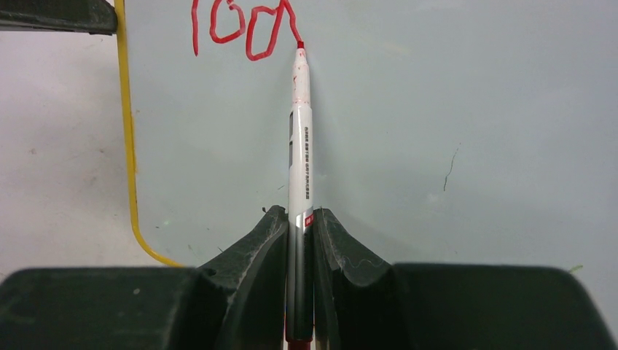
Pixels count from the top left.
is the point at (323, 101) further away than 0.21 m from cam No
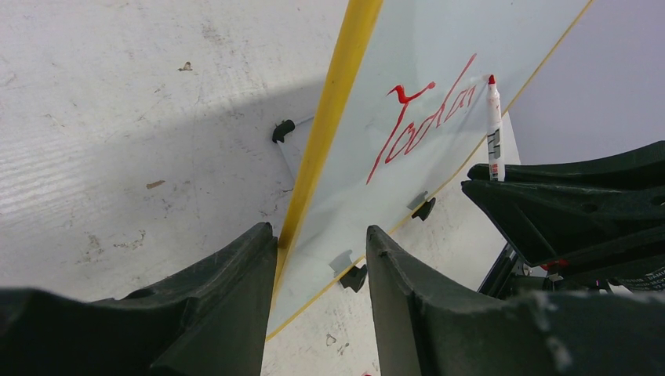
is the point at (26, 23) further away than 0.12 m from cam Yes
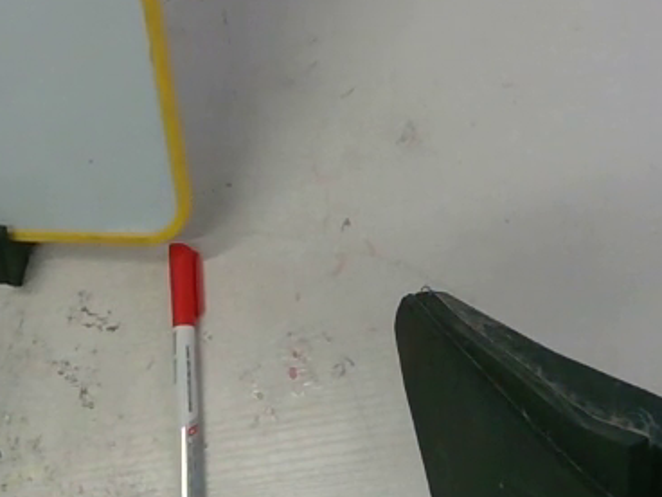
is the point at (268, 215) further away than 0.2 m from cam Yes
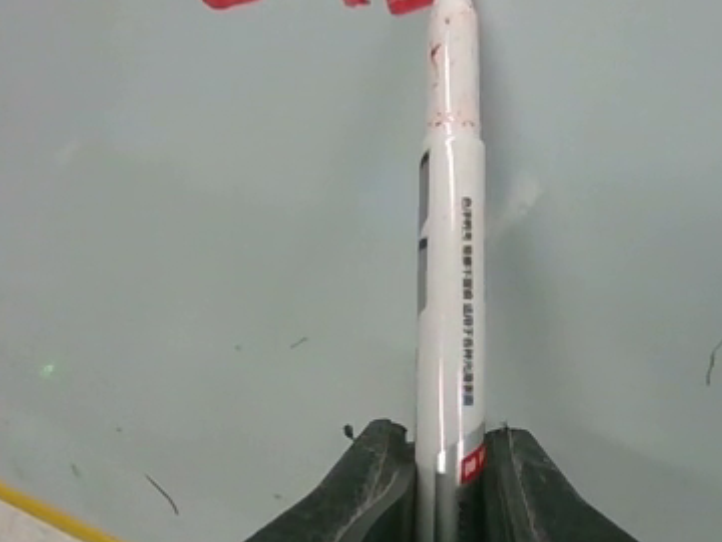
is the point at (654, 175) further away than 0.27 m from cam No
